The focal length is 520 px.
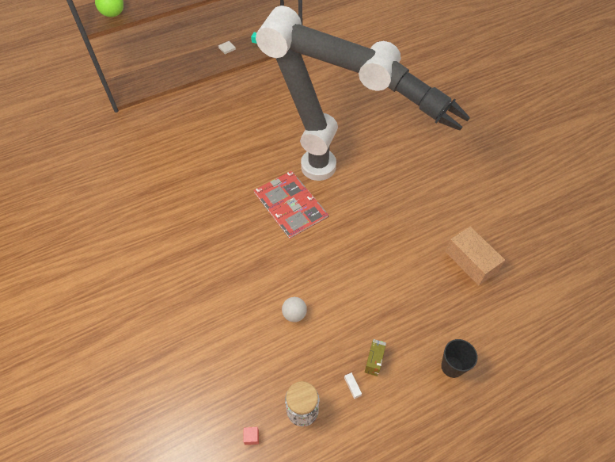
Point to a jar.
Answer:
[301, 403]

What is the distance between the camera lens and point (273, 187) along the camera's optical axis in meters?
1.636

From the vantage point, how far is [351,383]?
129.3 cm

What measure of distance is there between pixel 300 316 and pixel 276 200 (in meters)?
0.412

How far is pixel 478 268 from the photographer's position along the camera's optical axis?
141.6 centimetres

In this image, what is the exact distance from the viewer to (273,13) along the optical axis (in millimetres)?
1298

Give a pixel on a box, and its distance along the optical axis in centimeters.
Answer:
(375, 357), 129.2 centimeters

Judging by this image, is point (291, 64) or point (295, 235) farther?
point (295, 235)

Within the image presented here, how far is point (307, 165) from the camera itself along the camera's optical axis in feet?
5.431

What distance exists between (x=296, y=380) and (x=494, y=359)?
51.4 centimetres

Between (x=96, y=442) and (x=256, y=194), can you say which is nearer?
(x=96, y=442)

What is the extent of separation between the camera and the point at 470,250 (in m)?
1.441

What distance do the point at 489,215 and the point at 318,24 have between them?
1.072 m

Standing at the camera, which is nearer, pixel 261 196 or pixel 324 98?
pixel 261 196

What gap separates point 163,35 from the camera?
2.069 metres

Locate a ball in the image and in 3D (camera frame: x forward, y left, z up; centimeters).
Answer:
(294, 309), at (135.3, 3.5, -20.4)

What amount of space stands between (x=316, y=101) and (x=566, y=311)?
89.5 centimetres

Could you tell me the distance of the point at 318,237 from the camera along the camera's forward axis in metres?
1.549

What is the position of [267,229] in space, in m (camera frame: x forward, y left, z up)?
(1.565, 0.122, 0.005)

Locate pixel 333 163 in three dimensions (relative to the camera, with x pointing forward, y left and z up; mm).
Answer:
(1659, -83, 215)
